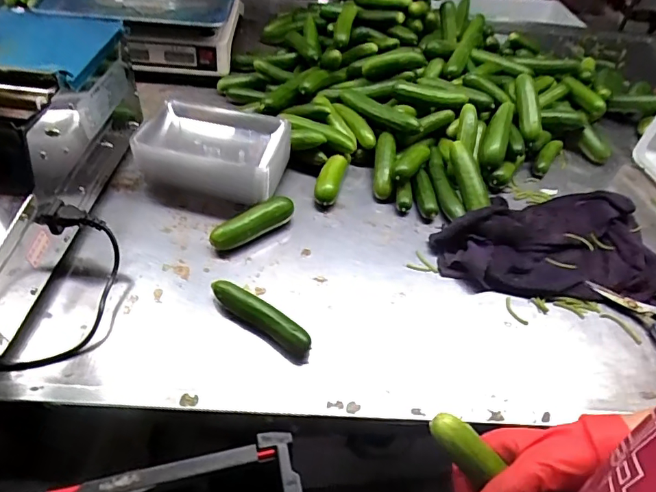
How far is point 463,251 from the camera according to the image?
0.624m

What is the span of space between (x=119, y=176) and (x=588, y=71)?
0.909m

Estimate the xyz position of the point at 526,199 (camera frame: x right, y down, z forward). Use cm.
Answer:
(31.3, -7.3, 73.8)

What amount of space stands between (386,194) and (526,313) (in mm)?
254

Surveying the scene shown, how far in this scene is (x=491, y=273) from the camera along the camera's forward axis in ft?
1.934

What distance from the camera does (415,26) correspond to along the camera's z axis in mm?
885

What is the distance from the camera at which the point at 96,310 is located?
528 mm

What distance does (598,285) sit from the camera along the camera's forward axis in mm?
613

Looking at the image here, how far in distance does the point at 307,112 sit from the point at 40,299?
1.494 feet

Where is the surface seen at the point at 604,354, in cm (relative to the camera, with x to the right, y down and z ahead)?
(33.2, 13.1, 56.2)

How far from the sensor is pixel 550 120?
811mm

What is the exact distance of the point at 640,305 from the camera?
0.600 metres

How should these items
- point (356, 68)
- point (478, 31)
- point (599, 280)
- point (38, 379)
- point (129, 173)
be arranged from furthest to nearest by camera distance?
point (478, 31) → point (356, 68) → point (129, 173) → point (599, 280) → point (38, 379)

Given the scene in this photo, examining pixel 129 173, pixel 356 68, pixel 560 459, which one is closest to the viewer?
pixel 560 459

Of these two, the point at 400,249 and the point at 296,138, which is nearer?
the point at 400,249

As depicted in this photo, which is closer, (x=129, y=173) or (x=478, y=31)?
(x=129, y=173)

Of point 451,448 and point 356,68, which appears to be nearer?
point 451,448

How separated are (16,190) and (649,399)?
0.741 metres

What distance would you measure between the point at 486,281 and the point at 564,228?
17.2 cm

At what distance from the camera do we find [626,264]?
2.086 ft

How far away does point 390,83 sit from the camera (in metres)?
0.789

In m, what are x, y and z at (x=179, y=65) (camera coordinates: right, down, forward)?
(-0.275, -0.336, 0.869)

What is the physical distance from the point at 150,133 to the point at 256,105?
8.01 inches
